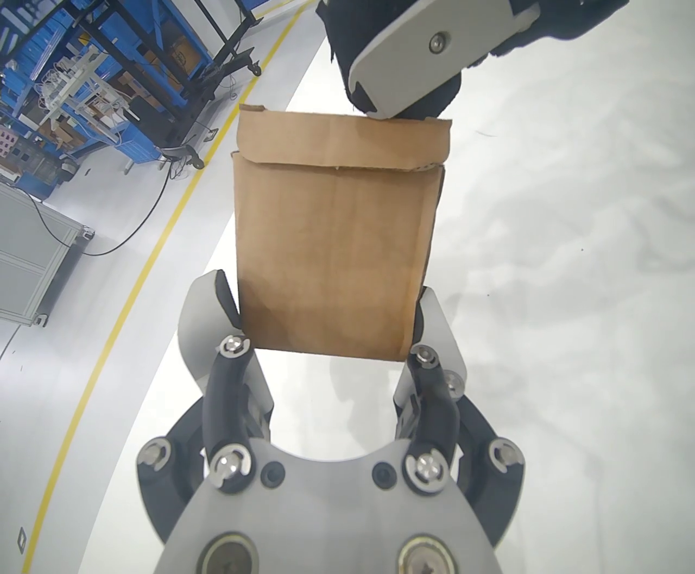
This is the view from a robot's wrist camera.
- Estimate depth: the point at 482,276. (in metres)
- 0.201 metres
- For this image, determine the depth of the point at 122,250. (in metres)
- 1.931 metres
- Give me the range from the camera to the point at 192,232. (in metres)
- 1.585 metres
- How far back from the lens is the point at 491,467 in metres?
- 0.067 metres
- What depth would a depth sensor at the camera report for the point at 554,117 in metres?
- 0.228 metres
